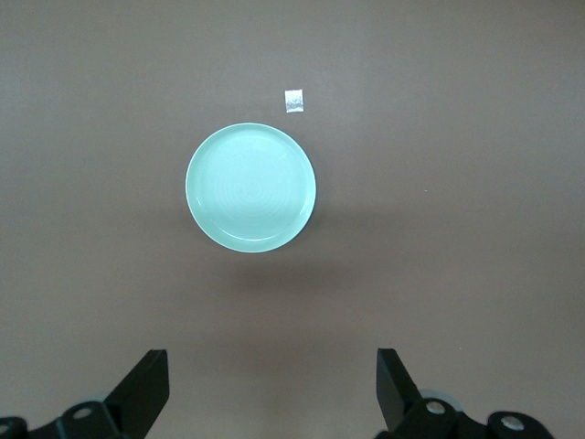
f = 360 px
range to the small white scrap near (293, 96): 49.0 centimeters
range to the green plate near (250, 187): 51.4 centimeters
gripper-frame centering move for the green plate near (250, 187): 5.5 centimeters to the left / 8.3 centimeters up
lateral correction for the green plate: left
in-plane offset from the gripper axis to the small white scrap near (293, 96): 0.8 centimeters to the right / 20.9 centimeters up
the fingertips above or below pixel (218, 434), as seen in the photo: above
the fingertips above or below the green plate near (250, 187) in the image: below
